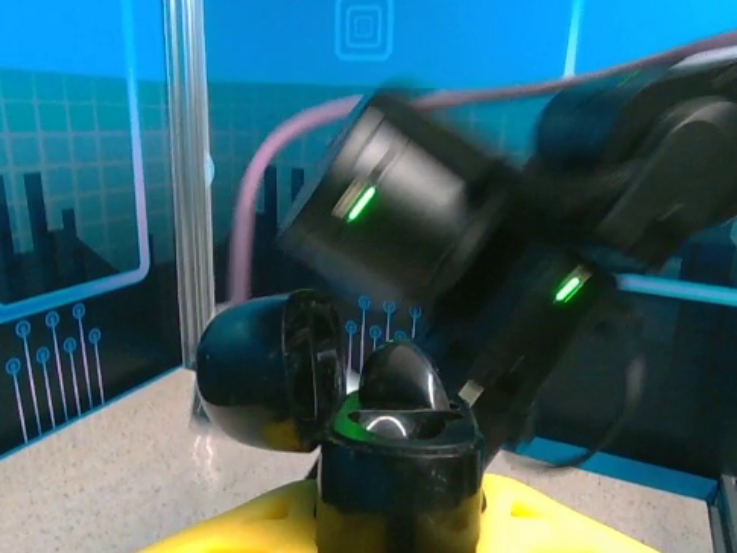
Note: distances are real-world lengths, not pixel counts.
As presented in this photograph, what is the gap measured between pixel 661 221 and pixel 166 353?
0.81 metres

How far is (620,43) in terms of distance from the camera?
0.60 meters

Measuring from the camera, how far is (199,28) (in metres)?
0.80

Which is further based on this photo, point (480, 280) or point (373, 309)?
point (373, 309)

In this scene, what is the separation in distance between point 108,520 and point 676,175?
561 mm

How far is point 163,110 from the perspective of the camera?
0.82 meters

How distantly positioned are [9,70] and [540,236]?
0.63m

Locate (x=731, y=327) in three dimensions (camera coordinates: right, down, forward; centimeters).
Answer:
(38.7, 5.4, 61.1)

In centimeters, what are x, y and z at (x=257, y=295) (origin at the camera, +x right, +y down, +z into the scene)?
(-16.2, 2.9, 87.3)

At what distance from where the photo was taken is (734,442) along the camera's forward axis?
634 millimetres

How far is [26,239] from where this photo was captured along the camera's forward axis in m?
0.67

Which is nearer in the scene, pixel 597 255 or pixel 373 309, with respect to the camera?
pixel 597 255

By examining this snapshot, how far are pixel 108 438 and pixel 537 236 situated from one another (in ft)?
2.06

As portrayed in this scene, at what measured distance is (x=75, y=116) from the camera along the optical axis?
70.1cm

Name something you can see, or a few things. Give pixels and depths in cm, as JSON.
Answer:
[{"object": "black charging case", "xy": [397, 521], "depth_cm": 6.4}]

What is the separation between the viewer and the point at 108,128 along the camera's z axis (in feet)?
2.45

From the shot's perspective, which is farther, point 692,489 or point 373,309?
point 373,309

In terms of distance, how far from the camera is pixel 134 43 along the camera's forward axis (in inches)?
29.96
